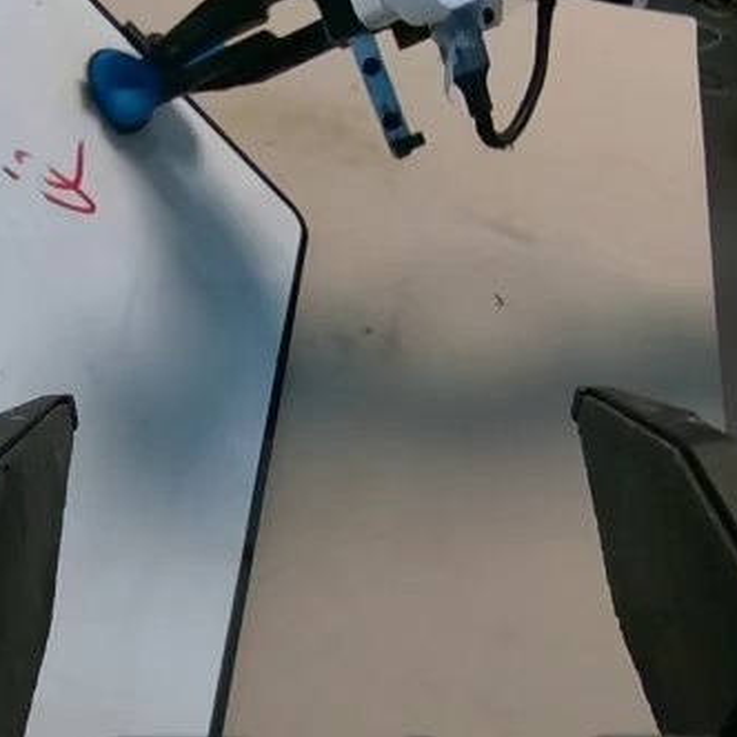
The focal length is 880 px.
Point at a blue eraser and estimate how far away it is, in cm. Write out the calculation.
Location: (123, 83)
Edges: (108, 49), (145, 125)
Span in pixels = sqrt((145 - 108)**2 + (125 - 49)**2) = 85 px
Real span ~ 1.4 cm
Depth = focal length * real span / span in pixels = 880 * 1.4 / 85 = 14.5 cm
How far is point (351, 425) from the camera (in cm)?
14.9
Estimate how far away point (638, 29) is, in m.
0.280
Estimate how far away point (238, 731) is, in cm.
11.1
